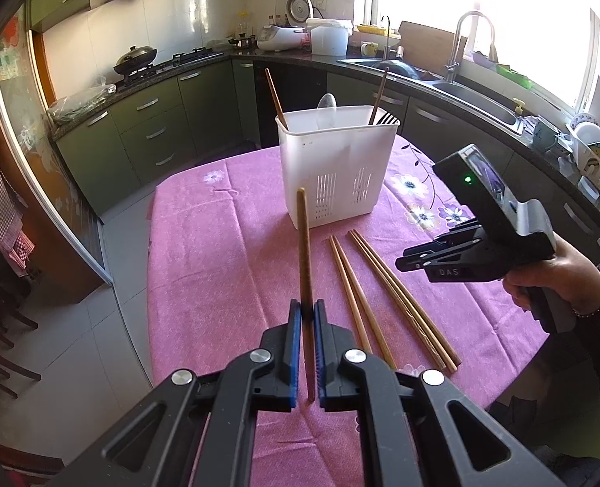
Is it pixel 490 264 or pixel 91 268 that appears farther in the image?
pixel 91 268

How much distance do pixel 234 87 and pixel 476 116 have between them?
155.7 cm

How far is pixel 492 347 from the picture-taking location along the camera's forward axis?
23.5cm

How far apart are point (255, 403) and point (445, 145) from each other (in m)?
0.898

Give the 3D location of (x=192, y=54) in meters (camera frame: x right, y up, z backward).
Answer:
(-0.793, 1.384, -1.306)

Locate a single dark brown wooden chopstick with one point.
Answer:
(305, 265)

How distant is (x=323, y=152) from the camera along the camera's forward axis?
0.858 ft

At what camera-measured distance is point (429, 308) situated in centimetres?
27.9

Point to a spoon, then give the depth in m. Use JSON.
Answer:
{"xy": [326, 103], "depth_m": 0.287}

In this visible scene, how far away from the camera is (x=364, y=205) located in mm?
361

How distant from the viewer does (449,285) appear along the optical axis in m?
0.298

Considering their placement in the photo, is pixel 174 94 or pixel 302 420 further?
pixel 174 94

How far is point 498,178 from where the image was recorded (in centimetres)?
16.8

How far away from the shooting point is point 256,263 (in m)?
0.328

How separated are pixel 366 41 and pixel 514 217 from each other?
4.886 ft

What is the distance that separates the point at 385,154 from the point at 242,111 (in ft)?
5.475

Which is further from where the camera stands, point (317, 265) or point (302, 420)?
point (317, 265)

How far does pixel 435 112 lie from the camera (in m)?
0.655

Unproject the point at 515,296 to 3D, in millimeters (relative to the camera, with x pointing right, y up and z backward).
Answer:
(208, -50, -170)
